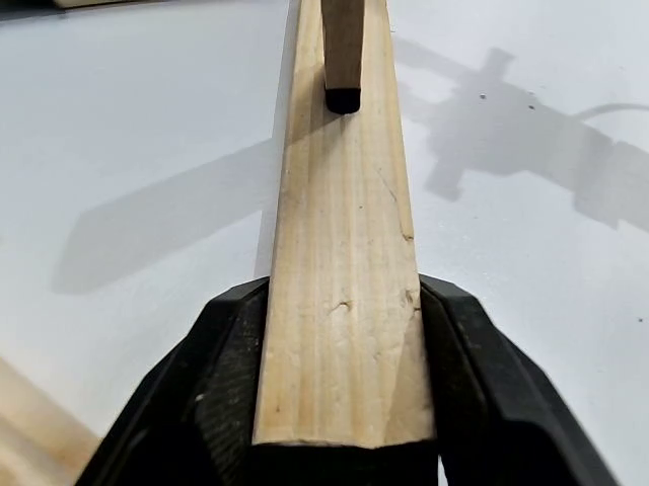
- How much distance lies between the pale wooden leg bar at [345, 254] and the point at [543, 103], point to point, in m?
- 0.161 metres
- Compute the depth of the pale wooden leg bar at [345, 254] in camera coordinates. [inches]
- 3.5 inches
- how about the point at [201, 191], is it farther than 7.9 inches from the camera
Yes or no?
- No
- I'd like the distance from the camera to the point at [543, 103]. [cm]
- 16.8 centimetres
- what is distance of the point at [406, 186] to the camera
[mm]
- 100 millimetres
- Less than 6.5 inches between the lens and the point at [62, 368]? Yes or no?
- Yes
